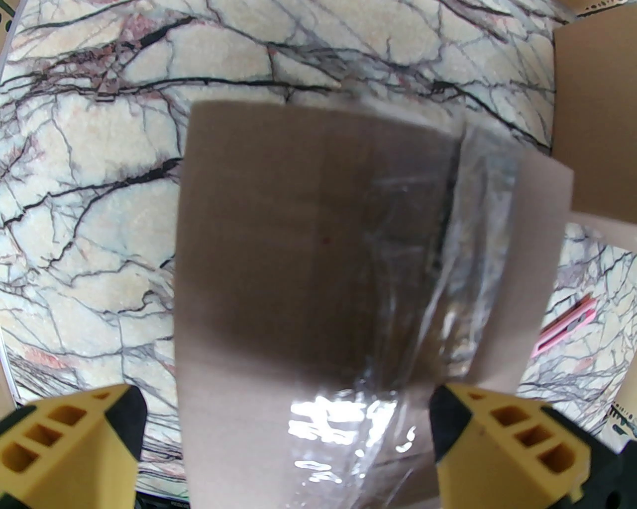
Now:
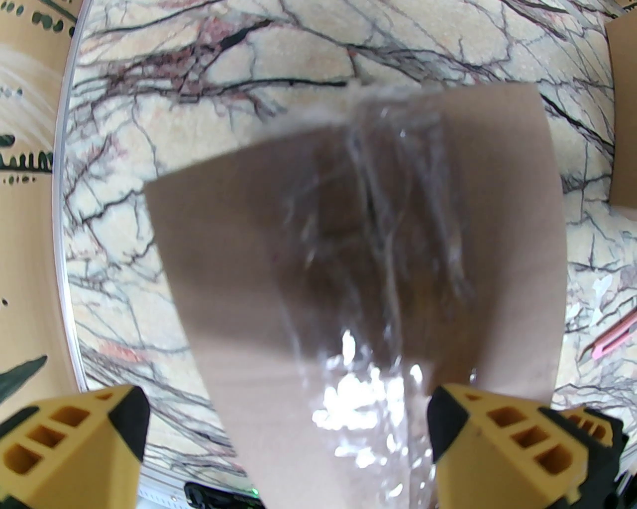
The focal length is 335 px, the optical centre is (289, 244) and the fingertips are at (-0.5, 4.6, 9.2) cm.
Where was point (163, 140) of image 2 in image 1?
[79, 141]
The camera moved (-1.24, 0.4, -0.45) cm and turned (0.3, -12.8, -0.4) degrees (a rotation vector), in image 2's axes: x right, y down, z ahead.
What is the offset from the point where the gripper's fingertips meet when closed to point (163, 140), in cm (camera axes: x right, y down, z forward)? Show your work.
In image 1: (79, 141)
Lens distortion: too large to triangulate
Depth ~ 26.5 cm
Right of the camera ~ -10.9 cm
Down from the camera ~ -9.1 cm
Offset = (right, down, depth) - fingertips = (-10.9, -9.1, 26.5) - (-0.5, 4.6, 9.2) = (-10.4, -13.7, 17.3) cm
Between the fingers? no
